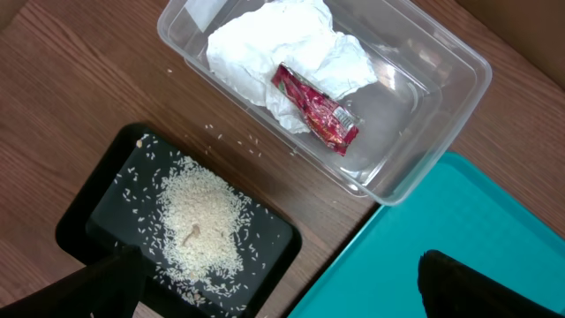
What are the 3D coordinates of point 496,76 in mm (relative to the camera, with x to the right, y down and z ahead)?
(302, -120, 404)

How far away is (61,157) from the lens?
15.64 inches

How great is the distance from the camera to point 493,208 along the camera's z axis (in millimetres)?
399

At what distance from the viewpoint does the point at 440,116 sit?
353mm

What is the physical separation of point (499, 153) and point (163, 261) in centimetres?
49.4

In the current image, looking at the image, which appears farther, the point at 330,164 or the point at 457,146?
the point at 457,146

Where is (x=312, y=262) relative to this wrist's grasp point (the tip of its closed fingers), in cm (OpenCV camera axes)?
(4.0, 10.8, 30.3)

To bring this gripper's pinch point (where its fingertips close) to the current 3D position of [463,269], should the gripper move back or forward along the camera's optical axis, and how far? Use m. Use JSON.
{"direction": "back", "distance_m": 0.018}

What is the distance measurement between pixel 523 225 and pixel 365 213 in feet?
0.741

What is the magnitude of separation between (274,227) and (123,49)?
0.327 m

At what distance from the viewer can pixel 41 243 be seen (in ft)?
1.298

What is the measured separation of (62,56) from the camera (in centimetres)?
39.9

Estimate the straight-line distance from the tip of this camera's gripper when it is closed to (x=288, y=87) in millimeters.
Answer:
298

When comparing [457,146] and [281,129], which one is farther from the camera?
[457,146]

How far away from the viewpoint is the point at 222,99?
399 mm

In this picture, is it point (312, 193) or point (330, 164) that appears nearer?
point (330, 164)

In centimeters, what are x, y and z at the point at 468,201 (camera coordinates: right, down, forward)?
(25.7, 5.8, 39.9)

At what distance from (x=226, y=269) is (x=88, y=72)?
1.102 ft

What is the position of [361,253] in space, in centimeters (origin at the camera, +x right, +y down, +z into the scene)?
(10.6, 12.8, 39.7)

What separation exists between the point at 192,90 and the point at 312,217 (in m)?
0.242

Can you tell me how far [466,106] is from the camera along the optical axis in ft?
0.968

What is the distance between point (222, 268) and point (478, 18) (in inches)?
19.79

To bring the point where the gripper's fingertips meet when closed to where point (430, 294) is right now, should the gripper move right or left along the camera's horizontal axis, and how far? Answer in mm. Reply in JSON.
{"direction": "right", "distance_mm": 46}

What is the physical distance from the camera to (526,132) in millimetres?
404

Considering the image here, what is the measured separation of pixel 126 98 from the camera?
0.398m
